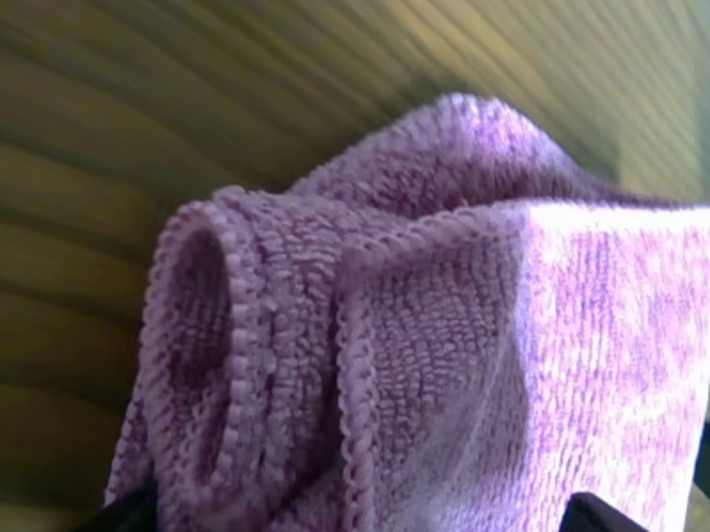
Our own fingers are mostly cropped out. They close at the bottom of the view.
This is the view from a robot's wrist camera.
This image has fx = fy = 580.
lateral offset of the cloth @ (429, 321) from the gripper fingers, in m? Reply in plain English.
The sideways correction needed to align the end effector with the cloth @ (429, 321) is 0.013 metres to the right.
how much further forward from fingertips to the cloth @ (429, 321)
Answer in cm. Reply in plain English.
Counting only the direction the gripper points, the cloth @ (429, 321) is ahead of the jaw tips by 1.6 centimetres.
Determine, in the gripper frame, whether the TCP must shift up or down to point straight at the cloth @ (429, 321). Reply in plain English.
To aim directly at the cloth @ (429, 321), the end effector must shift, in its own frame, up.
